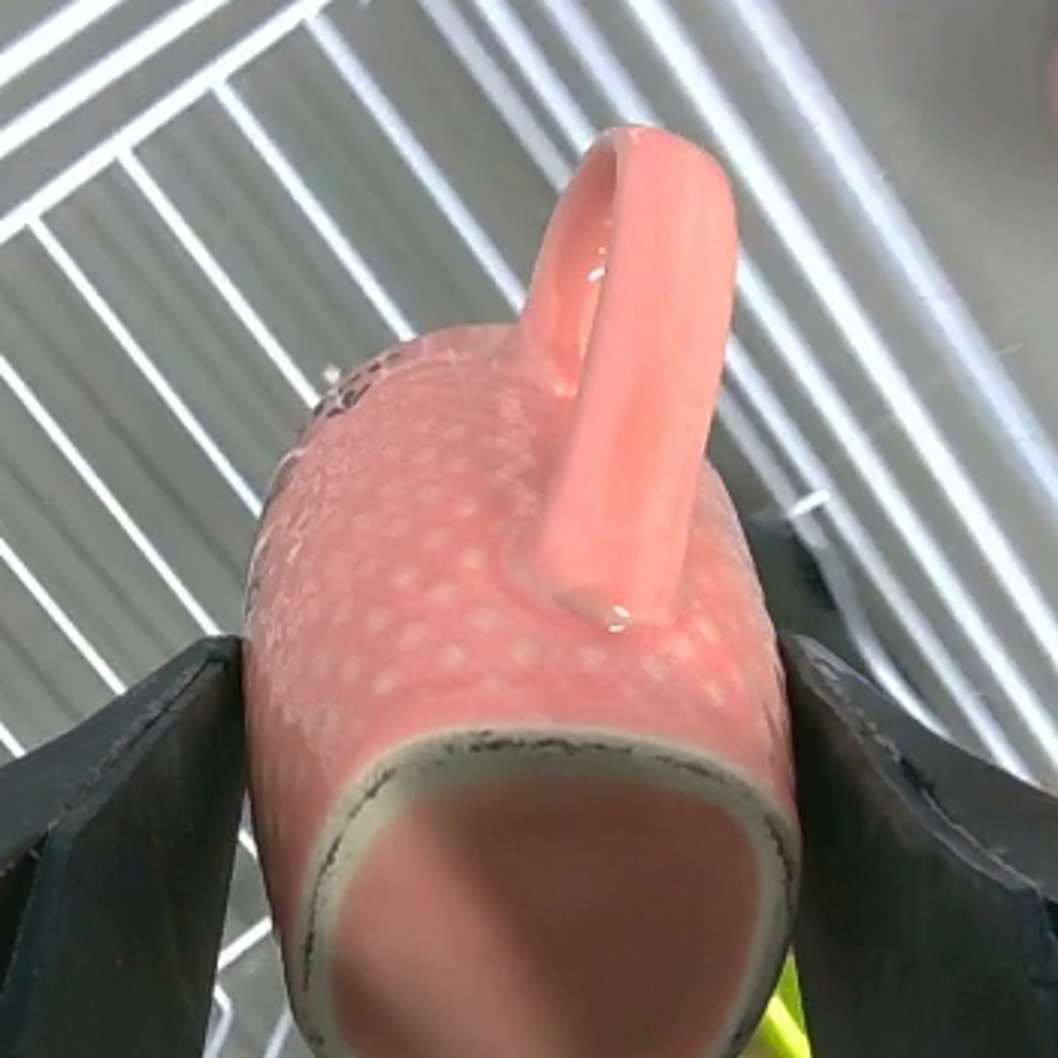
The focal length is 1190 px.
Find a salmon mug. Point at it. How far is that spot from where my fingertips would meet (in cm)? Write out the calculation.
Where the fingertips would meet: pixel (506, 668), depth ≈ 14.9 cm
Salmon mug: pixel (521, 754), depth ≈ 9.8 cm
Forward = object depth - fingertip depth = 9.8 - 14.9 = -5.1 cm
Right of the fingertips ≈ 0.1 cm
Down from the fingertips ≈ 0.1 cm
Straight-line distance = √(forward² + right² + down²) = √((-5.1)² + 0.1² + 0.1²) = 5.1 cm
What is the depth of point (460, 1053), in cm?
11.2
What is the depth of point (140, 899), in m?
0.103
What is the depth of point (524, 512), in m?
0.115
